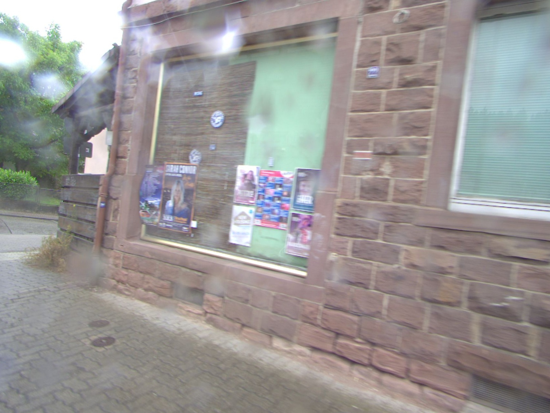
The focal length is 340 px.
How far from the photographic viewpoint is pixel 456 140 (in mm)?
2653

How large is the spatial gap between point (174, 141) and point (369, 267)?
2982 millimetres

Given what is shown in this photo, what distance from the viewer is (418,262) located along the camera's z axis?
105 inches

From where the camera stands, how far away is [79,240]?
544cm

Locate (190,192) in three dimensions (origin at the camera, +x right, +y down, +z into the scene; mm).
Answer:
(-1054, -162, 4254)

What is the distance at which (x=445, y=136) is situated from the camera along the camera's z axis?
270 cm

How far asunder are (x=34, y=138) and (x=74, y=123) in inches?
915

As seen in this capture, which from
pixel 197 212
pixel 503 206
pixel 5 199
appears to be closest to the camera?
pixel 503 206

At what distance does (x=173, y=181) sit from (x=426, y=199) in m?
3.07

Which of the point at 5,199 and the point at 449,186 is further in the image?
the point at 5,199

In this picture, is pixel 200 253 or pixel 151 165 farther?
pixel 151 165

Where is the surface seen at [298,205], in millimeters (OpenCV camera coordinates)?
(240, -12, 3501)

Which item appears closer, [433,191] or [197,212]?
[433,191]

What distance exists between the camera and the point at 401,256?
8.92 ft

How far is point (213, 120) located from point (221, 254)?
1.57 metres

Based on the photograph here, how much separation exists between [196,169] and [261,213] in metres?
1.11

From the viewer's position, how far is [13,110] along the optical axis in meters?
21.4

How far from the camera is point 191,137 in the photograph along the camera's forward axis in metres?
4.36

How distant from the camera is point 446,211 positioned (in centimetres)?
264

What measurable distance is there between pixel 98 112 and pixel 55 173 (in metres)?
25.9

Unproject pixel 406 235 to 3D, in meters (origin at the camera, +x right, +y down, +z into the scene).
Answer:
(1.06, 0.23, 2.73)

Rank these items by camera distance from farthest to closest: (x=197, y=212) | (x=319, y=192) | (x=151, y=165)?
(x=151, y=165), (x=197, y=212), (x=319, y=192)

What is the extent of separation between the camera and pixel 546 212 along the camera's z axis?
2491 millimetres
